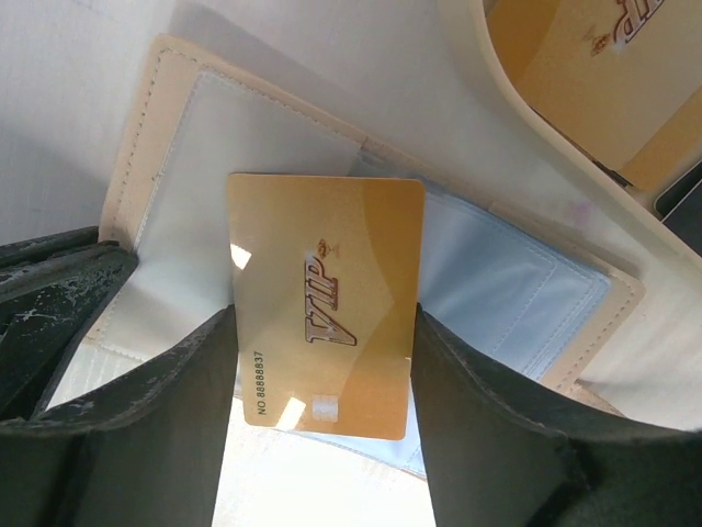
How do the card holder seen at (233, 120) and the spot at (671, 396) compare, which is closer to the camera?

the card holder seen at (233, 120)

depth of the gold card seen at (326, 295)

136 millimetres

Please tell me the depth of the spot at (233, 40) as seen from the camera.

123 millimetres

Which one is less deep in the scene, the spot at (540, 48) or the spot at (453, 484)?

the spot at (453, 484)

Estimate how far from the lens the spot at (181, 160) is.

135 millimetres

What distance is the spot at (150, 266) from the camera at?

148 millimetres

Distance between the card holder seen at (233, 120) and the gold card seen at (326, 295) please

56 millimetres

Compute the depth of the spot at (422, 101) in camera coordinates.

130 millimetres

